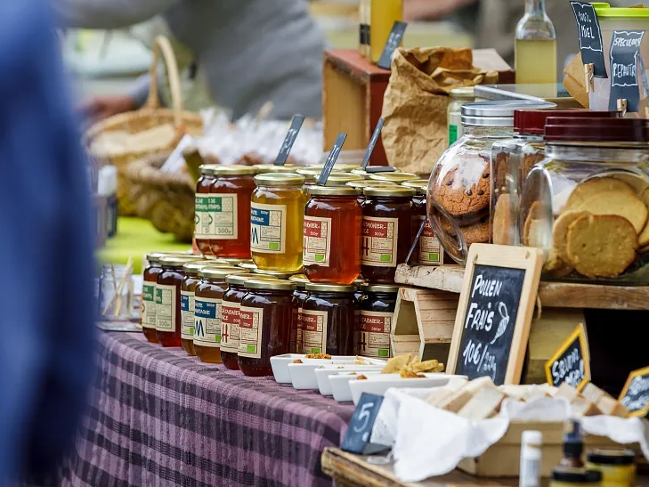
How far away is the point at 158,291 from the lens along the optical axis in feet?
15.3

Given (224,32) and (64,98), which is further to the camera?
(224,32)

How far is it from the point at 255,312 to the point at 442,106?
3.03 ft

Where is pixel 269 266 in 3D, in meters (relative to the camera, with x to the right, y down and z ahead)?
(-0.11, 0.05, 4.28)

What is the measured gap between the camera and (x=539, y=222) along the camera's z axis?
11.5 feet

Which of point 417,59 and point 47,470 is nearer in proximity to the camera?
point 47,470

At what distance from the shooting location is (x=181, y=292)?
14.9 feet

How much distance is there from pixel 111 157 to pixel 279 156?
263 centimetres

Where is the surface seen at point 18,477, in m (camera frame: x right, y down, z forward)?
(-0.24, 0.19, 1.76)

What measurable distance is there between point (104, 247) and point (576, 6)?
263 cm

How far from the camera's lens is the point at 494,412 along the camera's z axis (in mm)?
3094

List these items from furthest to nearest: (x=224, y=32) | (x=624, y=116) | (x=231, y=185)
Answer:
(x=224, y=32) > (x=231, y=185) > (x=624, y=116)

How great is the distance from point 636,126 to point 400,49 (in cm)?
144

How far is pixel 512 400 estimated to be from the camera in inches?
120

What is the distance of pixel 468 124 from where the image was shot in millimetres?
3887

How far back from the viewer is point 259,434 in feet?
12.4

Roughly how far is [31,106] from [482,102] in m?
2.41

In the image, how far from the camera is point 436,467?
302 centimetres

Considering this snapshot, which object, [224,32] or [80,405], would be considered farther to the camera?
[224,32]

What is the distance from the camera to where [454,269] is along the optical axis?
12.6 ft

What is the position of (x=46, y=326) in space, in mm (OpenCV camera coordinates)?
(-218, 65, 1728)

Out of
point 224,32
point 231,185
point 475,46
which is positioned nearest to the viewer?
point 231,185

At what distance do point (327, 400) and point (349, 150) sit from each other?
192cm
